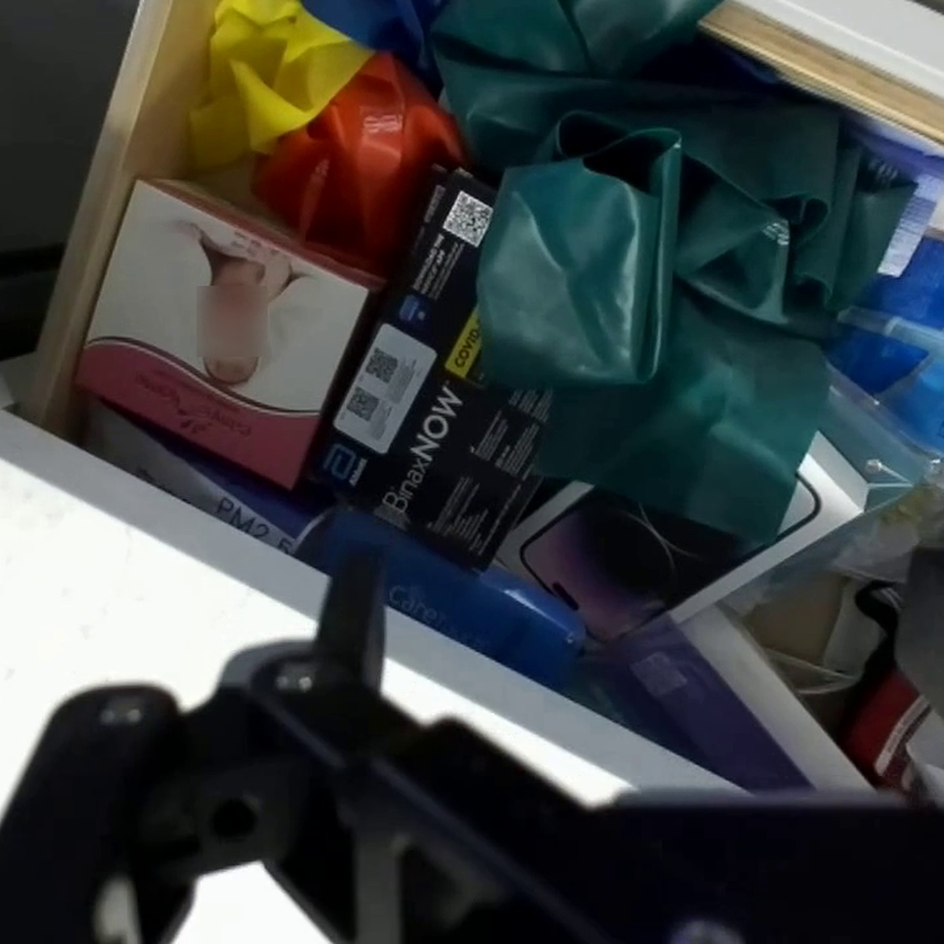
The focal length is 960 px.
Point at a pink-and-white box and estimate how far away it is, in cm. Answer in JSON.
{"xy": [227, 316], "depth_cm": 50.7}
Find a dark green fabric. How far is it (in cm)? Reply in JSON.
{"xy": [699, 211], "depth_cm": 43.8}
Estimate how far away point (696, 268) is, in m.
0.439
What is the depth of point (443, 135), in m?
0.484
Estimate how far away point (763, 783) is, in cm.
54.3
